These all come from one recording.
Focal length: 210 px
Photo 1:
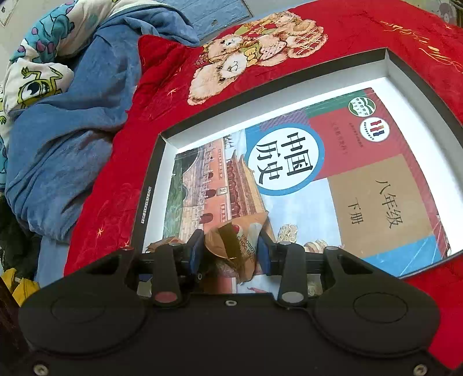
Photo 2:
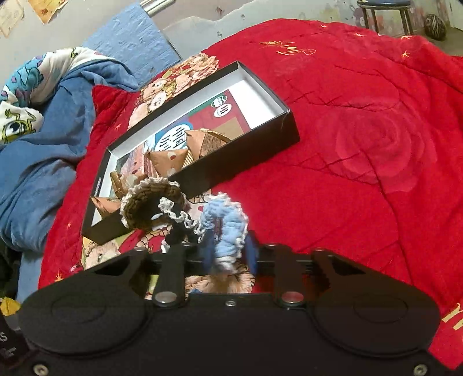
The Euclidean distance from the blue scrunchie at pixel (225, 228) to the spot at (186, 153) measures 15.8 cm.
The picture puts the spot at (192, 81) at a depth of 49.7 cm.
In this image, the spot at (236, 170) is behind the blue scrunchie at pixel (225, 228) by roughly 9.1 cm.
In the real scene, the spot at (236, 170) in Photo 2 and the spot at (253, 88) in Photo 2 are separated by 17.2 cm, point to point.
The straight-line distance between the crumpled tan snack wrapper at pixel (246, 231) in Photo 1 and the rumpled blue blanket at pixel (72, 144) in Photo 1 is 43.5 cm.
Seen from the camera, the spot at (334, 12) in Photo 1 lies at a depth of 32.2 cm.
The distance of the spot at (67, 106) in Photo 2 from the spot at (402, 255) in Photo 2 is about 90.9 cm.
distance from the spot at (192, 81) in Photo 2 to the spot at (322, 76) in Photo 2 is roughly 34.2 cm
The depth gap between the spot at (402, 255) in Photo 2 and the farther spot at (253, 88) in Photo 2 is 22.0 cm.
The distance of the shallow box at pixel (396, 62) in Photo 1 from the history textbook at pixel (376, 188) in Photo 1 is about 15.0 cm.
